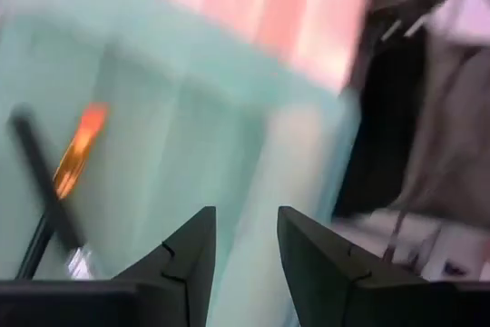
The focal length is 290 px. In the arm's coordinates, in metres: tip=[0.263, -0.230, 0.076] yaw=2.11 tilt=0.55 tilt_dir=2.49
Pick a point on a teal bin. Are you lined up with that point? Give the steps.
Teal bin: pixel (229, 135)
Spot straight below the gripper: (168, 177)
Gap right in the image ≈ 0.045 m
Gap up in the image ≈ 0.026 m
Image right, in the arm's axes = (cos(yaw), sin(yaw)) = (cos(2.11), sin(2.11)) = (-0.513, 0.858)
Image up, in the arm's axes = (-sin(yaw), cos(yaw)) = (-0.858, -0.513)
Move = gap right × image right + gap up × image up = 0.045 × (-0.513, 0.858) + 0.026 × (-0.858, -0.513) = (-0.045, 0.025) m
Target = tip + move = (0.263, -0.230) + (-0.045, 0.025) = (0.218, -0.205) m
Length of the move = √((-0.045)² + 0.025²) = 0.051 m
Lined up (within 0.02 m)? 0.051 ≥ 0.02, so no
